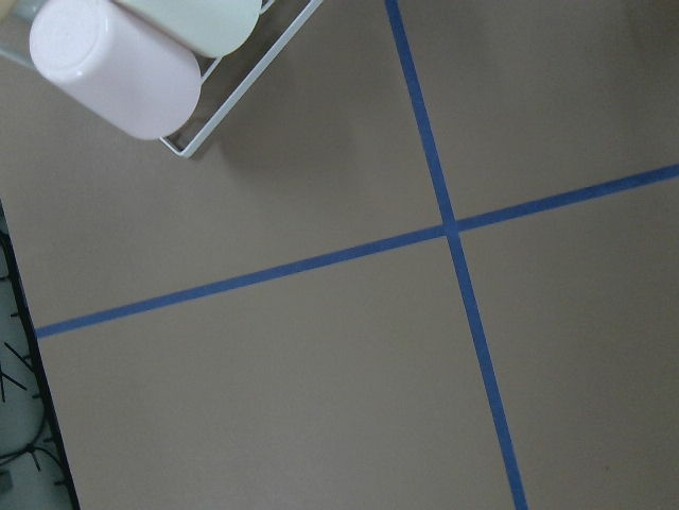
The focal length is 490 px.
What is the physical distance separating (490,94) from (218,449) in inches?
15.10

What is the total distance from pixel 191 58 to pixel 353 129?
0.460 feet

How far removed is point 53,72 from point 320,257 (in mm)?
229

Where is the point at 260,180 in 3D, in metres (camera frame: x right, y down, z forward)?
(-0.069, -0.067, 0.427)

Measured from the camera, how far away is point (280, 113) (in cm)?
42.1

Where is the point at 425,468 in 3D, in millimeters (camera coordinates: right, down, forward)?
(72, 176, 415)

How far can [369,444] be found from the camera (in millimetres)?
422

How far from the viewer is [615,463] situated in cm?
39.1

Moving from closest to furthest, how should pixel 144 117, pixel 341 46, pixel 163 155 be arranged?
pixel 144 117 → pixel 341 46 → pixel 163 155

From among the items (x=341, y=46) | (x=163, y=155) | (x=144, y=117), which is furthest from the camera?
(x=163, y=155)

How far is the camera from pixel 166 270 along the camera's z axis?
44.4 centimetres

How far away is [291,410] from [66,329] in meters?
0.226

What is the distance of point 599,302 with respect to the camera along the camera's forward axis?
0.388 meters

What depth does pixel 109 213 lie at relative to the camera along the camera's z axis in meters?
0.450

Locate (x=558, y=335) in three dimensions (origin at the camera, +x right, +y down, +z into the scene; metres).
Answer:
(0.175, 0.062, 0.394)

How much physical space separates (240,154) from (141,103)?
12.2 cm

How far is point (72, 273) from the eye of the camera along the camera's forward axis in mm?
458

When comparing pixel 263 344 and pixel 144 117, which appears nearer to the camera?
pixel 144 117

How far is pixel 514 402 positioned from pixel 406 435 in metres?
0.092

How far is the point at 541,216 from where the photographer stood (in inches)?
15.44

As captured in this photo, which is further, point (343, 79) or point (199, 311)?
point (199, 311)

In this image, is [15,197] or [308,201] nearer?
[308,201]

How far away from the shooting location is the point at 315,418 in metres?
0.428
